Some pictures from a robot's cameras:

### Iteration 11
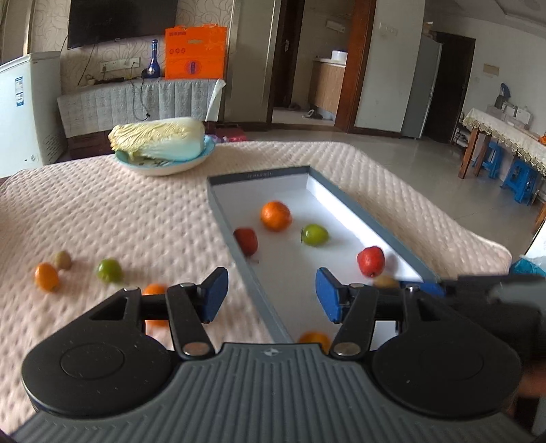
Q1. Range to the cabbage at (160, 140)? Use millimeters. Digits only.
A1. 418

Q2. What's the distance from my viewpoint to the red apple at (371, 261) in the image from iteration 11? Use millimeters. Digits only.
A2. 258


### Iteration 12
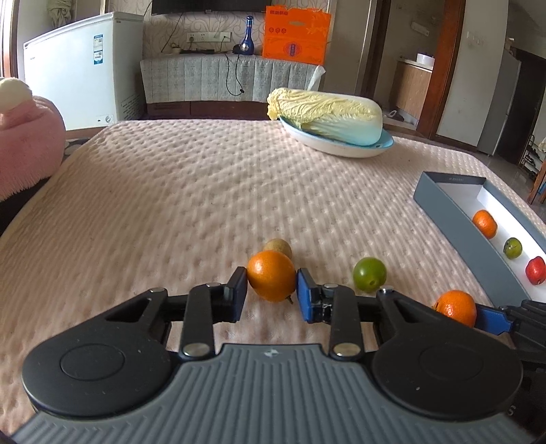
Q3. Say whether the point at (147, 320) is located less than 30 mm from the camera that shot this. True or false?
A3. False

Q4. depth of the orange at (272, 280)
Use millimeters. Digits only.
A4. 139

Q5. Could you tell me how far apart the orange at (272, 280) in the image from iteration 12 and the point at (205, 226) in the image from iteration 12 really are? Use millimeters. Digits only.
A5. 107


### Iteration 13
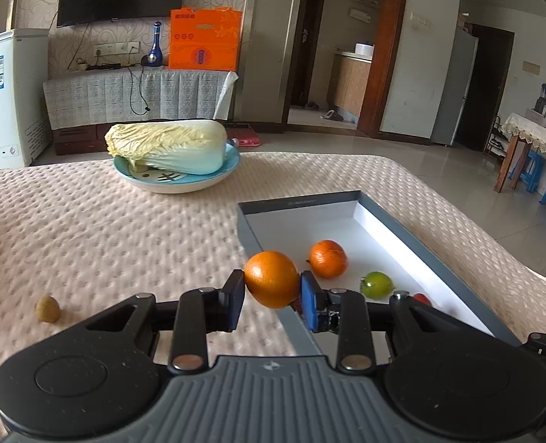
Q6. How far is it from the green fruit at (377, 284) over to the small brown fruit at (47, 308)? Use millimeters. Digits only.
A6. 299


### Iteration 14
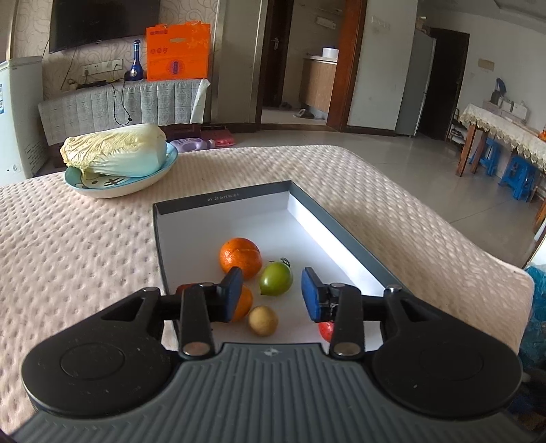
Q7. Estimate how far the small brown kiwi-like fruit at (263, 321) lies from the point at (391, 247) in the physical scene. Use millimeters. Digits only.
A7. 201

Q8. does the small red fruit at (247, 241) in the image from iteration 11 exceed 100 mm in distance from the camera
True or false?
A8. True


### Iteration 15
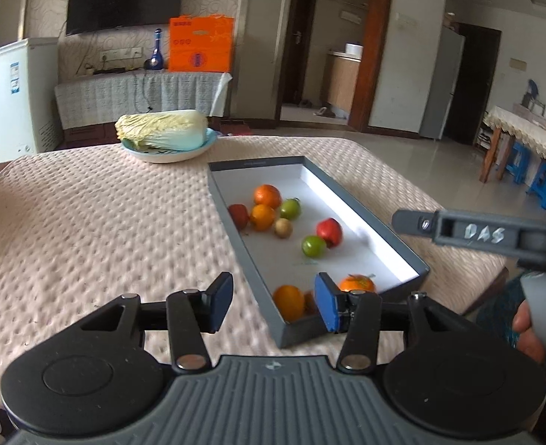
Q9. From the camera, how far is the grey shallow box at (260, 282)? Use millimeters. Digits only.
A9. 233

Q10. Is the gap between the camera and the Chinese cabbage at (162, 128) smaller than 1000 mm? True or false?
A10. True

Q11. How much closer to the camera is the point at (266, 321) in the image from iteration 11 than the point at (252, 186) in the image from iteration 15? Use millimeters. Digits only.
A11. 240

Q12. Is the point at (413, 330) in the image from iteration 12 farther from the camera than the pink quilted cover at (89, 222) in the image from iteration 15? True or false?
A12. False


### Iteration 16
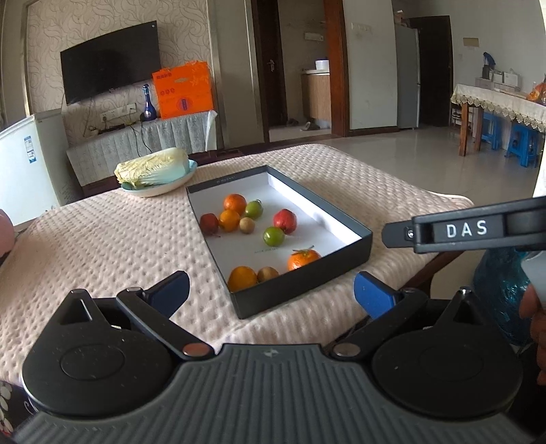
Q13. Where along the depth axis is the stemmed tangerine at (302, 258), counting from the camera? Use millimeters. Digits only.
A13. 269

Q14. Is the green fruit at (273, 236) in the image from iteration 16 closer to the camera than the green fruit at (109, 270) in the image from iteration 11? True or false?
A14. False

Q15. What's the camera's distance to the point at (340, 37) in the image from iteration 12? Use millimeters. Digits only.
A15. 1631

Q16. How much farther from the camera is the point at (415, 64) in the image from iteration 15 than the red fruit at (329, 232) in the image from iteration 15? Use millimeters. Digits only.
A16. 2024

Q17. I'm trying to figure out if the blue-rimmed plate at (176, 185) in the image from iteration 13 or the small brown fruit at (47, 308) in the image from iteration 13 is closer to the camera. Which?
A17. small brown fruit

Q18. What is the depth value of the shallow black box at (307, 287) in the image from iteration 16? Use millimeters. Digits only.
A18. 261

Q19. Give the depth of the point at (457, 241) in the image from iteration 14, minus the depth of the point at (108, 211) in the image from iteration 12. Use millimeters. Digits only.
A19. 98

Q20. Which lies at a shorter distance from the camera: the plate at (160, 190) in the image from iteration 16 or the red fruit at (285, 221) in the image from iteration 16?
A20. red fruit

